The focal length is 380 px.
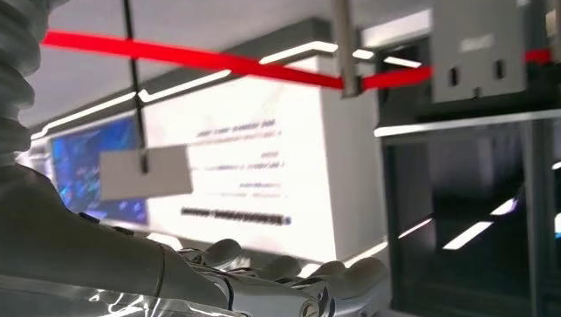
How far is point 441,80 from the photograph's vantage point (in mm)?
957

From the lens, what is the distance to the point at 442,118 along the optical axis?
93.5cm

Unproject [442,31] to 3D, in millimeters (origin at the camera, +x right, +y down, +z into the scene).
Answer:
(413, -322, 965)

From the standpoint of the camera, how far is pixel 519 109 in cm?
86.1

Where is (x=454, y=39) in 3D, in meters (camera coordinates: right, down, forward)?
(0.436, -0.298, 0.952)

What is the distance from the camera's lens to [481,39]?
92.2cm

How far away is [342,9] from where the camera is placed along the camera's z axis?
1.361 meters

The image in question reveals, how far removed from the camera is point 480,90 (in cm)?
91.1

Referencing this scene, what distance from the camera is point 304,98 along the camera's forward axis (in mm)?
2927

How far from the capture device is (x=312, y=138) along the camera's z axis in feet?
9.518

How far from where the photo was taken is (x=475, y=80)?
91.9cm
